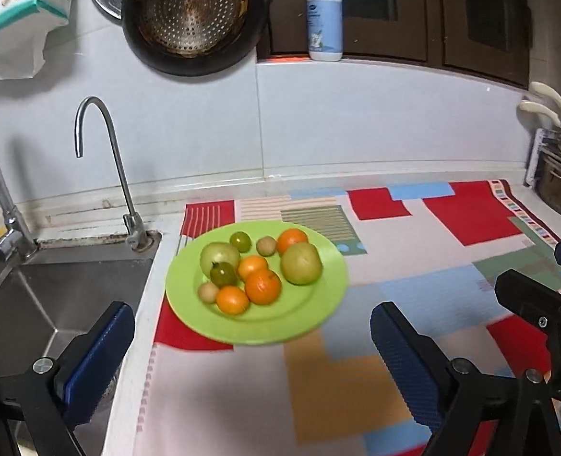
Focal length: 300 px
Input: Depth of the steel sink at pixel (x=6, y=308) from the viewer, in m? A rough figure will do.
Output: roughly 0.34 m
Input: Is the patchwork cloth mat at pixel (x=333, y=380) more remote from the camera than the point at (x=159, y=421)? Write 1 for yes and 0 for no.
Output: 1
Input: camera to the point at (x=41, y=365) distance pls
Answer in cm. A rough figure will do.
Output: roughly 6 cm
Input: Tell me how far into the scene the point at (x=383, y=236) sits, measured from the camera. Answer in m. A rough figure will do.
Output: roughly 0.44 m
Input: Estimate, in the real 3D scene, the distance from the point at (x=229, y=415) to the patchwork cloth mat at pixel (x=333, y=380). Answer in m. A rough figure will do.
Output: roughly 0.10 m
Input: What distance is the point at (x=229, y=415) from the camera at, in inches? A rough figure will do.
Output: roughly 9 in
